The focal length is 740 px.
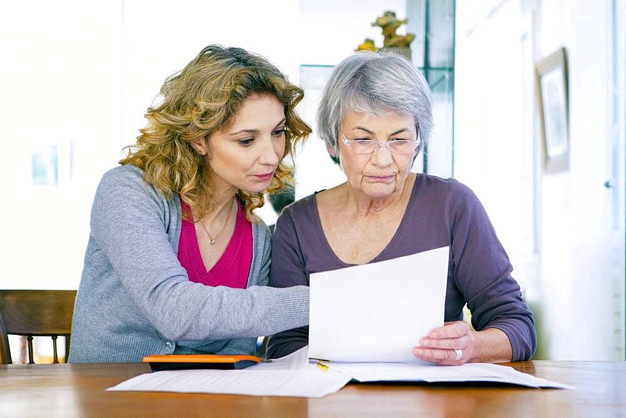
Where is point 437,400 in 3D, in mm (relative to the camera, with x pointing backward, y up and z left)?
(-984, -257, -167)

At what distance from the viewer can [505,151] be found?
15.9 feet

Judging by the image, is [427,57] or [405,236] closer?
[405,236]

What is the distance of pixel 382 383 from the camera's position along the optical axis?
109 centimetres

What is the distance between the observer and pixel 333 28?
3.28 metres

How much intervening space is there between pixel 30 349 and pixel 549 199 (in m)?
3.36

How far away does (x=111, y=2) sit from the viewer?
3.49 meters

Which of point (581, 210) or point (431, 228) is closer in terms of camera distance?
point (431, 228)

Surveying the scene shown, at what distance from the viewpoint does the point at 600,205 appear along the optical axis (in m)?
3.60

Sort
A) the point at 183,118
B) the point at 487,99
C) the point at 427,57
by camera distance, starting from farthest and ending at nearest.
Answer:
1. the point at 487,99
2. the point at 427,57
3. the point at 183,118

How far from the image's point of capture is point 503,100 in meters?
4.85

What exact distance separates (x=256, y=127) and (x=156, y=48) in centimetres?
198

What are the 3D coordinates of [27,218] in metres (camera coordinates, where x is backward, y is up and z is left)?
(-3.50, -0.05, 1.36)

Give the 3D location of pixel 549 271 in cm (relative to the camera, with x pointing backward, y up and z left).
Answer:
(-428, -36, -137)

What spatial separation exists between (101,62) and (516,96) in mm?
2626

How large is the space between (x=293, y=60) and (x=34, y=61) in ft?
4.23

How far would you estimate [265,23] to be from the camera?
338 cm

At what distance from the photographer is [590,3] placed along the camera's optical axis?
3719 millimetres

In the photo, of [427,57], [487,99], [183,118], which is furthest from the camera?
[487,99]

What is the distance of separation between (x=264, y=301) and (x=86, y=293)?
52 cm

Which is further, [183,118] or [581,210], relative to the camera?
[581,210]

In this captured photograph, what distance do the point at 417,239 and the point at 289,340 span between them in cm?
37

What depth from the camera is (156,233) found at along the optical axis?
4.72ft
